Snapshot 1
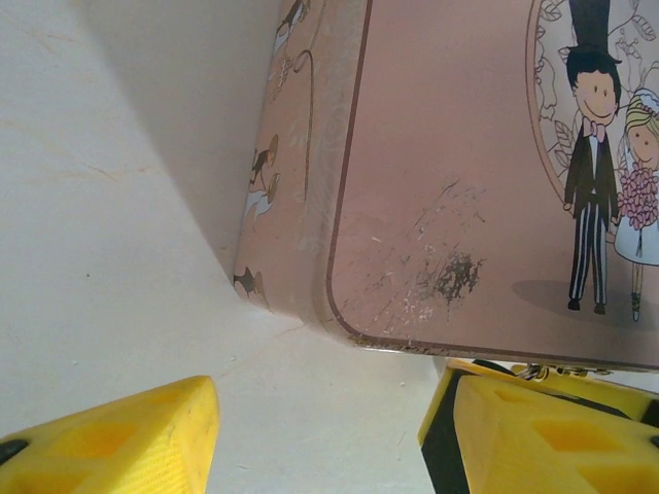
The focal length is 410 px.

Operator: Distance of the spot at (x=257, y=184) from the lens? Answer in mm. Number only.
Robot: 160
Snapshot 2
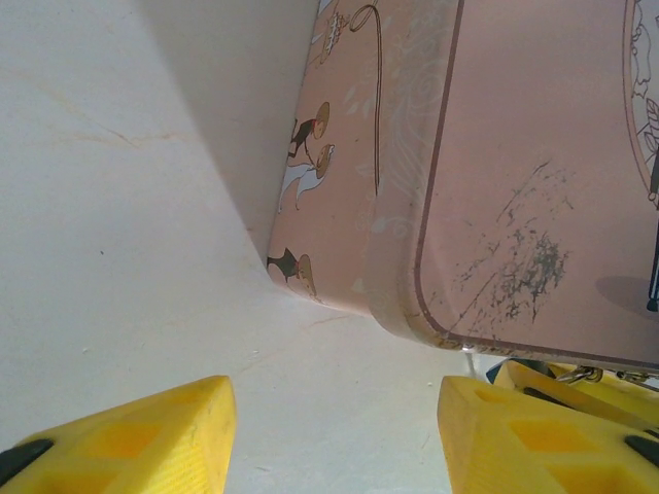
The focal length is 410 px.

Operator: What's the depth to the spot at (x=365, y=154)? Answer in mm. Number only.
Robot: 101
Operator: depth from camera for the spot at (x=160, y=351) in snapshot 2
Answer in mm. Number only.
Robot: 136
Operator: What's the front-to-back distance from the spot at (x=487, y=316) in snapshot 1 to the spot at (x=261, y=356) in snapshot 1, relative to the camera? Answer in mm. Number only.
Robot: 57
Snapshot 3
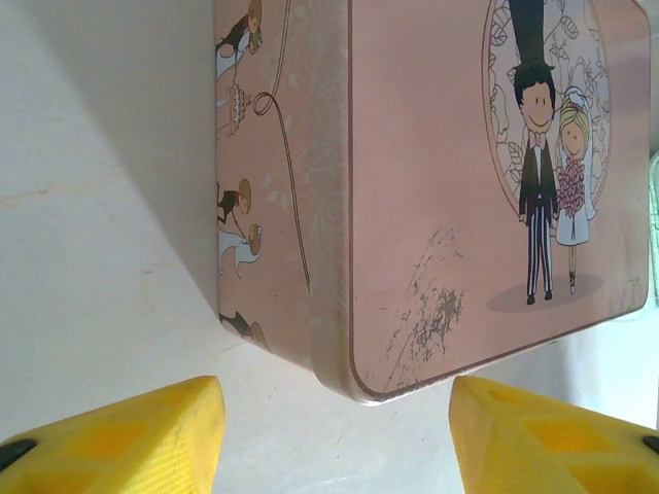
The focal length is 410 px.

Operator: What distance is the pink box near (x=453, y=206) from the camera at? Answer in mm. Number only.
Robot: 123
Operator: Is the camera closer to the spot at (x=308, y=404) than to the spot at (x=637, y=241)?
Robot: Yes
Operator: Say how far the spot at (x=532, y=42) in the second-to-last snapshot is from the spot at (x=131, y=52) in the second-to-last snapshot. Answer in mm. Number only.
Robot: 119
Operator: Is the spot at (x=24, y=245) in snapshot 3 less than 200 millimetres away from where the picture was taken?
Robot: Yes
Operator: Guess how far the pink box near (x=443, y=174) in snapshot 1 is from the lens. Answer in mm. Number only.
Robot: 112
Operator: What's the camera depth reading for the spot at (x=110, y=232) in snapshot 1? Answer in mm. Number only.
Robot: 149
